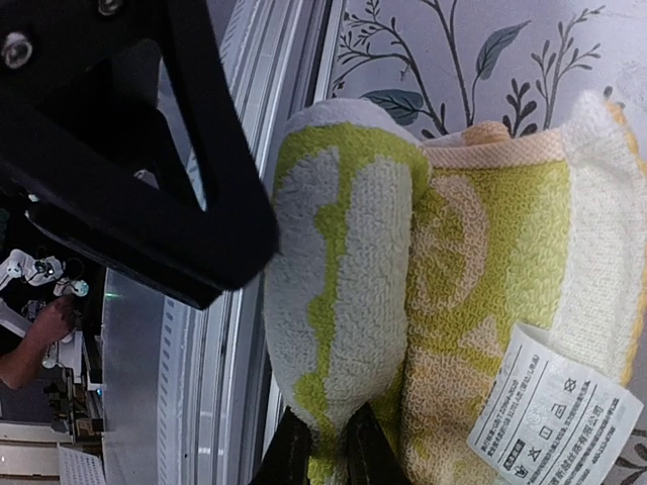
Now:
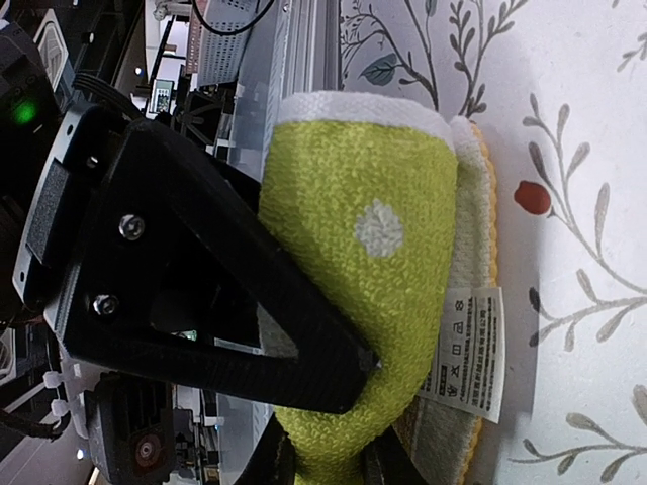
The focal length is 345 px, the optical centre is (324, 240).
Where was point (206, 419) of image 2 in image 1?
[90, 385]
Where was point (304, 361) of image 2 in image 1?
moved
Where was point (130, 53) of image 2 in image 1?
out of view
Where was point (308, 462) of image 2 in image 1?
moved
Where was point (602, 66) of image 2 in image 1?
out of view
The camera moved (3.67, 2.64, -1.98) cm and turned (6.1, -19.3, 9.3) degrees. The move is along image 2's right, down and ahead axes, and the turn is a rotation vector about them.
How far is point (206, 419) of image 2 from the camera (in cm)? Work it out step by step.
In image 1: (90, 385)
Lens distortion: too large to triangulate
Estimated depth: about 65.6 cm
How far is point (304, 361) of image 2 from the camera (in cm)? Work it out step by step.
In image 1: it moved, so can't triangulate
Estimated depth: about 6.7 cm
